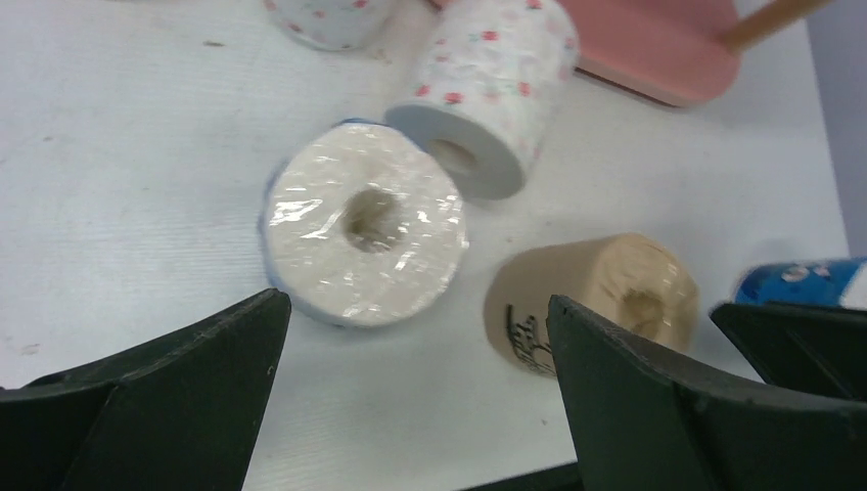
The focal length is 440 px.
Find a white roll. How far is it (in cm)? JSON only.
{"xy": [473, 112], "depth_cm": 26.4}
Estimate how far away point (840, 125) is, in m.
0.574
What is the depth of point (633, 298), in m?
0.282
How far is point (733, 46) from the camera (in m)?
0.464
